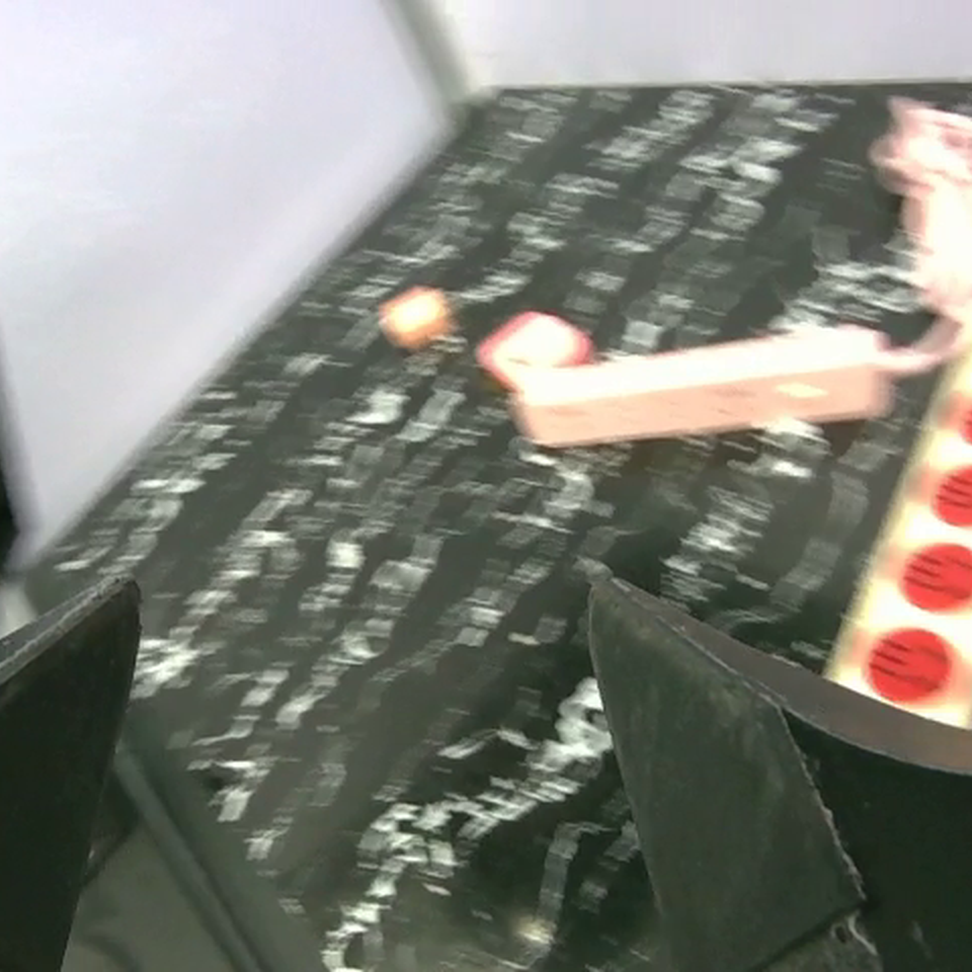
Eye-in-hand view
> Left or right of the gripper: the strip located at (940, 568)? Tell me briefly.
Right, no doubt.
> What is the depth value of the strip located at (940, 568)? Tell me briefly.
Roughly 345 mm.
